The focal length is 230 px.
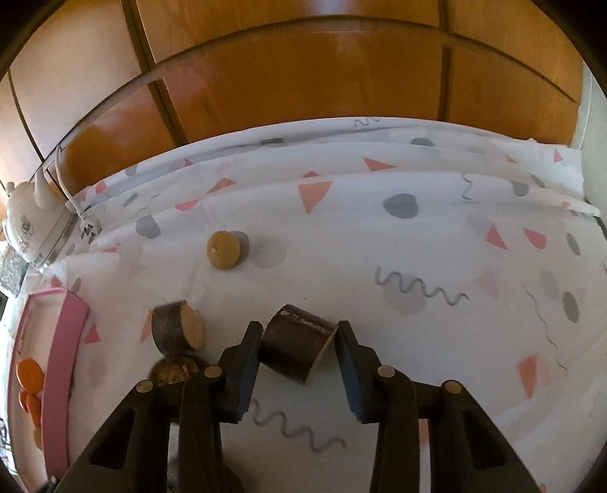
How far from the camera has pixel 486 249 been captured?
0.457ft

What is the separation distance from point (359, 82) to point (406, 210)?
0.186 metres

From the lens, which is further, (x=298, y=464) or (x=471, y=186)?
(x=471, y=186)

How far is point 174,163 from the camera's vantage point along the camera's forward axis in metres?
0.275

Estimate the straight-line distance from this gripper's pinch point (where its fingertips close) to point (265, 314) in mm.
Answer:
26

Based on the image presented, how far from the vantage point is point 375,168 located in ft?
0.682

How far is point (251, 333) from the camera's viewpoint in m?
0.103

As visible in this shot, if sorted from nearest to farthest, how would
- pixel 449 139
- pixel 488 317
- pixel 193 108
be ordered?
pixel 488 317 < pixel 449 139 < pixel 193 108

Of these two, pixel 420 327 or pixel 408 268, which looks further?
pixel 408 268

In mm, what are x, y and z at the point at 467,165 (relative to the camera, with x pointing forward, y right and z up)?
(191, 187, 110)

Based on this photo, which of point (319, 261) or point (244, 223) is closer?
point (319, 261)

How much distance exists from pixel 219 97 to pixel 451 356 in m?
0.352

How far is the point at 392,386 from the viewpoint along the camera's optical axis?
0.217 feet

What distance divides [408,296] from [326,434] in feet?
0.309

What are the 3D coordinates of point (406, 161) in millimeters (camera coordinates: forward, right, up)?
(204, 110, 106)

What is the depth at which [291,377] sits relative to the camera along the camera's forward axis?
10.3 cm

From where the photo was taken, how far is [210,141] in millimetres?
263

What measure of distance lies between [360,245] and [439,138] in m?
0.205

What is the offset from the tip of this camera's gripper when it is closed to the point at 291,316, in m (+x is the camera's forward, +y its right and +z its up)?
(-0.023, -0.005, 0.012)

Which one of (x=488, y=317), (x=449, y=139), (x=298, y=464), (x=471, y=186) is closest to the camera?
(x=298, y=464)

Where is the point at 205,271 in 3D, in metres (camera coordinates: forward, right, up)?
(0.169, -0.072, -0.006)

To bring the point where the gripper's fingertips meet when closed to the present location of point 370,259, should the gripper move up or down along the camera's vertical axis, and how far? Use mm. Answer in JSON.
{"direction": "up", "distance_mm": 40}

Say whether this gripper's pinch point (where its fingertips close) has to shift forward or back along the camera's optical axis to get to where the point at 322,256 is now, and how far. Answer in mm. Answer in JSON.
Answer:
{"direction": "forward", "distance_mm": 31}

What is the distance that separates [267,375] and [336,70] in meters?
0.312

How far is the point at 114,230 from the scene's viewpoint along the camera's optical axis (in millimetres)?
201

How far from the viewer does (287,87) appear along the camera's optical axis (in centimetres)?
22.5

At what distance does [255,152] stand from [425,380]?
26.6cm
